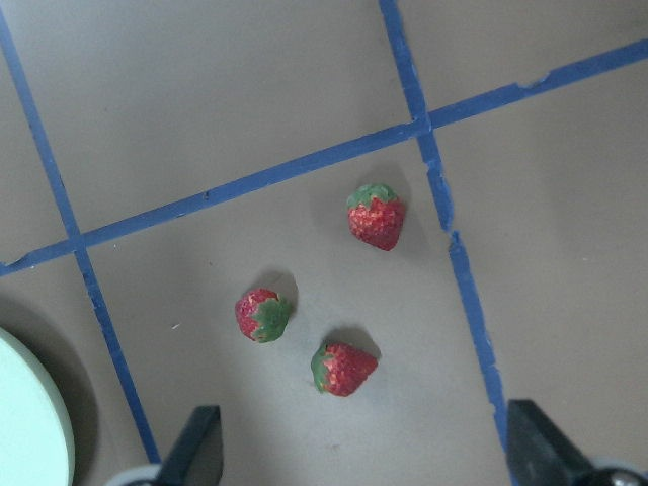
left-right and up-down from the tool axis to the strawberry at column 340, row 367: 0.5 centimetres left, 2.5 centimetres down.
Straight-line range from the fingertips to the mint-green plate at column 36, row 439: 29.7 centimetres.
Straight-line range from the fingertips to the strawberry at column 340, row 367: 11.2 centimetres.
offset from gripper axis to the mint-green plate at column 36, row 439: 22.3 centimetres left, 10.2 centimetres down.
